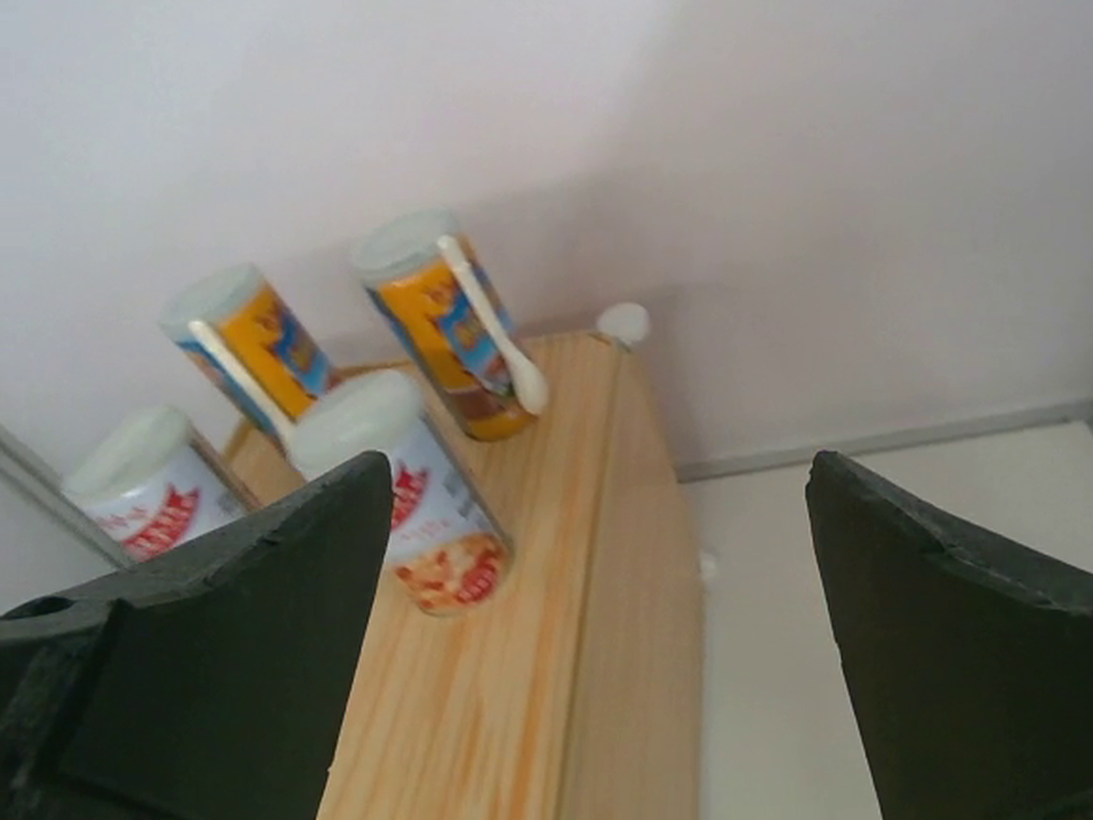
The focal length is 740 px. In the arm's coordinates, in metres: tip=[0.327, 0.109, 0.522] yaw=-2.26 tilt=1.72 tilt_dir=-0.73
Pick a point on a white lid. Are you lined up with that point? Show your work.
White lid: pixel (373, 409)
Spot straight below the gripper: (730, 789)
Error right in the image ≈ -0.131 m
Error up in the image ≈ 0.141 m
Image right, in the arm's axes = (cos(yaw), sin(yaw)) = (cos(-2.26), sin(-2.26)) = (-0.636, -0.772)
Image up, in the arm's axes = (-sin(yaw), cos(yaw)) = (0.772, -0.636)
Move = error right · image right + error up · image up = -0.131 · (-0.636, -0.772) + 0.141 · (0.772, -0.636) = (0.192, 0.011) m
Target = tip + move = (0.327, 0.109) + (0.192, 0.011) = (0.519, 0.120) m
Distance to move = √(0.192² + 0.011²) = 0.192 m
Lined up (within 0.02 m)? 0.192 ≥ 0.02, so no
